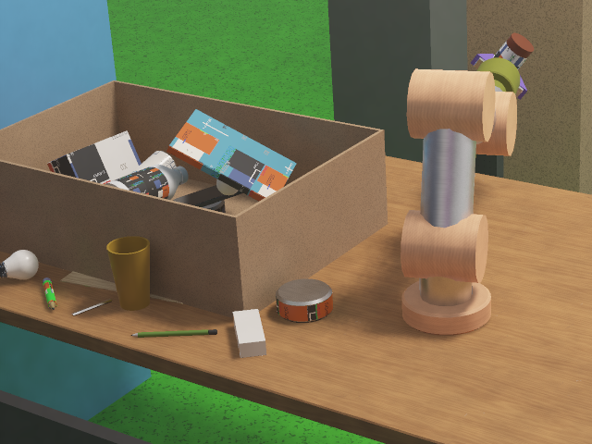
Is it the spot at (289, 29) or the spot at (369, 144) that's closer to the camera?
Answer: That would be the spot at (369, 144).
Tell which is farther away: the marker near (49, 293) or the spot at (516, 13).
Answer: The spot at (516, 13) sits farther back.
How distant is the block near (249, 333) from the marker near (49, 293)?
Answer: It comes to 0.37 meters.
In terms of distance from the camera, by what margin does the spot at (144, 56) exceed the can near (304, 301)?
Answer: Something like 3.58 meters.
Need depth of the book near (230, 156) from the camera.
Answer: Close to 2.39 meters.
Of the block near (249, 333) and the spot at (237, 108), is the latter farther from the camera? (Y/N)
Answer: Y.
